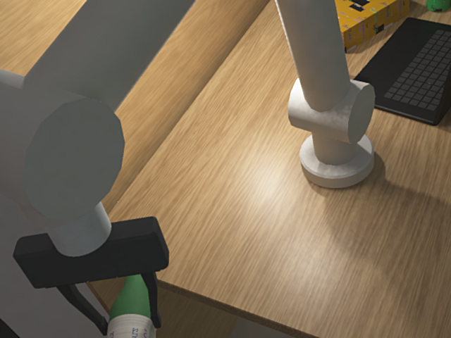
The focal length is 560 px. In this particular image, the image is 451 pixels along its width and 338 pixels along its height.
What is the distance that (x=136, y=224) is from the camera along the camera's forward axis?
589mm

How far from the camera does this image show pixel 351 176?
103.9 centimetres

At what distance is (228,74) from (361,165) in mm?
481

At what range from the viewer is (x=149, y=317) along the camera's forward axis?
698 mm

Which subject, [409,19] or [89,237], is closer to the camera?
[89,237]

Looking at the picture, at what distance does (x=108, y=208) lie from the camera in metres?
1.180

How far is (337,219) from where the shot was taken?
101.4cm

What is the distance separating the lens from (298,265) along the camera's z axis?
3.165 ft

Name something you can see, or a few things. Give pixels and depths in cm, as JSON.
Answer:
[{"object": "laptop", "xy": [413, 72], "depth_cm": 122.6}]

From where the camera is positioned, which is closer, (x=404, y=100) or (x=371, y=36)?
(x=404, y=100)

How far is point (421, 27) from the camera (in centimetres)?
133.0

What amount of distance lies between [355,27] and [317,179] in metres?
0.453

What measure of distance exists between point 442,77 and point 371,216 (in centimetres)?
39.7

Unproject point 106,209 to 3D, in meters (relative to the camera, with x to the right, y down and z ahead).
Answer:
(-0.250, 0.085, 1.174)

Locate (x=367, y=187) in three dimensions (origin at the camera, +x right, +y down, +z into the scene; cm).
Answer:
(26.7, 3.5, 105.0)

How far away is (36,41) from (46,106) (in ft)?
1.754

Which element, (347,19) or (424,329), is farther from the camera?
(347,19)

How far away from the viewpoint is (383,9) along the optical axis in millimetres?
1336
